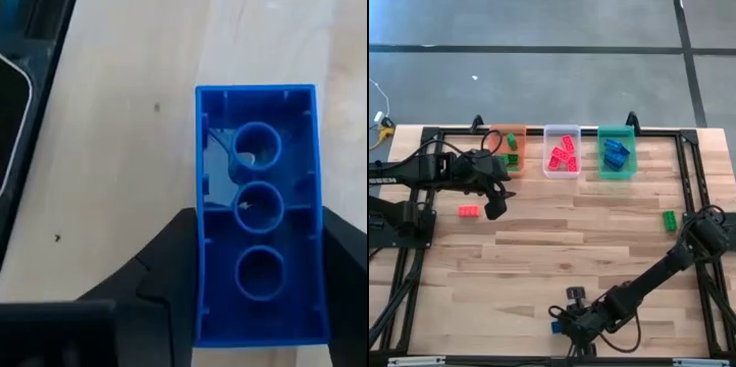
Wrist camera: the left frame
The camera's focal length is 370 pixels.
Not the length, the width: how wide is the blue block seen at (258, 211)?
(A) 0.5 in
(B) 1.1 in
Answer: B
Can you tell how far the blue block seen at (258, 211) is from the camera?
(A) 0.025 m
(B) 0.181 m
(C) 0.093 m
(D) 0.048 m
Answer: C
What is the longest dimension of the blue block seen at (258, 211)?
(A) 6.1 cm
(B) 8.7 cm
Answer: A
